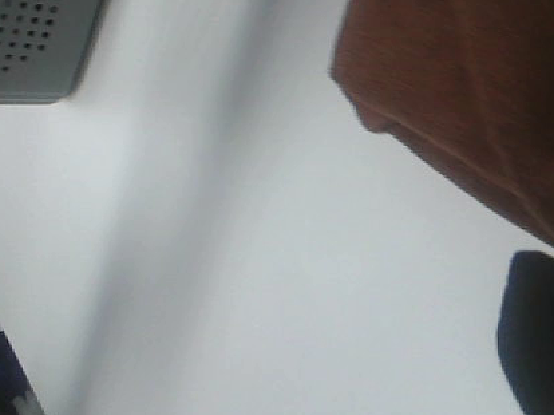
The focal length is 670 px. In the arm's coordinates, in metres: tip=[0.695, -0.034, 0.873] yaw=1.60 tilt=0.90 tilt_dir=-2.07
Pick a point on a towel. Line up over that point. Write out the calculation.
Towel: at (522, 60)
Where the gripper would land: (545, 246)
Gap right in the image ~ 0.017 m, after correcting for the viewing angle (in raw pixels, the point is left of the landing spot)
Gap up in the image ~ 0.052 m
Image right, in the arm's axes = (cos(yaw), sin(yaw)) = (cos(1.60), sin(1.60)) = (-0.029, 1.000)
Image up, in the arm's axes = (-sin(yaw), cos(yaw)) = (-1.000, -0.029)
Move = gap right * image right + gap up * image up = 0.017 * (-0.029, 1.000) + 0.052 * (-1.000, -0.029) = (-0.052, 0.015) m
New position = tip + move = (0.695, -0.034) + (-0.052, 0.015) = (0.643, -0.019) m
Length of the move = sqrt((-0.052)**2 + 0.015**2) = 0.054 m
Lined up to begin with (within 0.02 m)? 0.054 >= 0.02, so no
